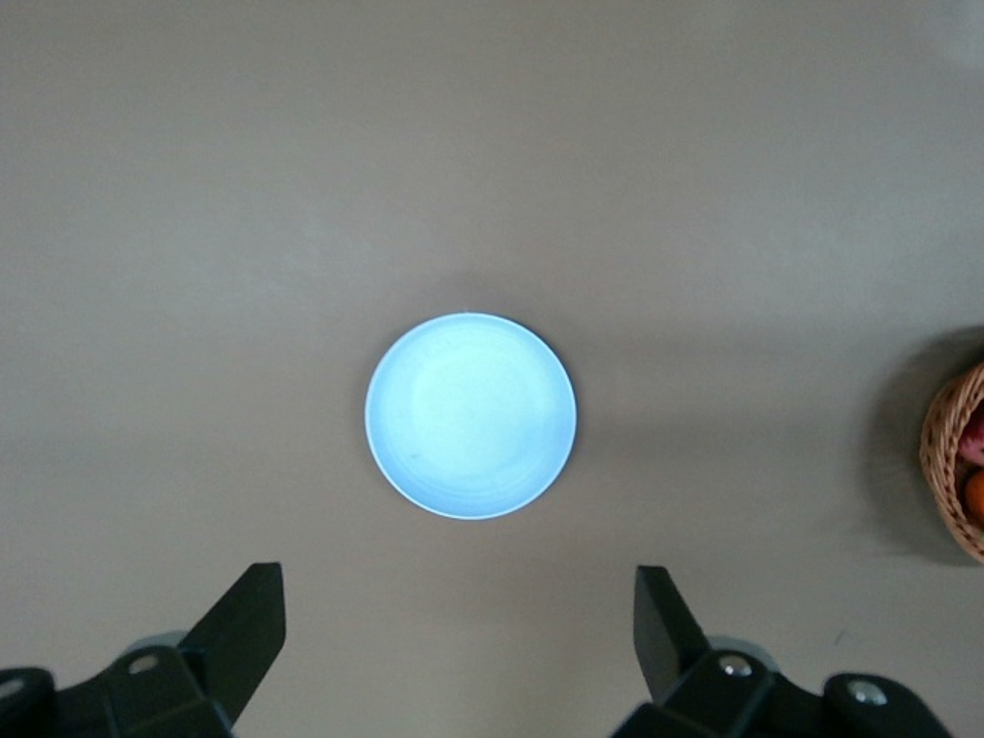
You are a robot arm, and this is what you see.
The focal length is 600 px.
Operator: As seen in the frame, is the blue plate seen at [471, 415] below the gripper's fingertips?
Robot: No.
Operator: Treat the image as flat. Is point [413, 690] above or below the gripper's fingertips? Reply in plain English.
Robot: Point [413, 690] appears below the gripper's fingertips in the image.
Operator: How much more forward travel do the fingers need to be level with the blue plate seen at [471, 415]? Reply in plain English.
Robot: Counting only the direction the gripper points, the blue plate seen at [471, 415] is ahead of the jaw tips by 16.7 inches.
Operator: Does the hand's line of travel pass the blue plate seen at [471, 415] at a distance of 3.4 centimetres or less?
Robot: yes
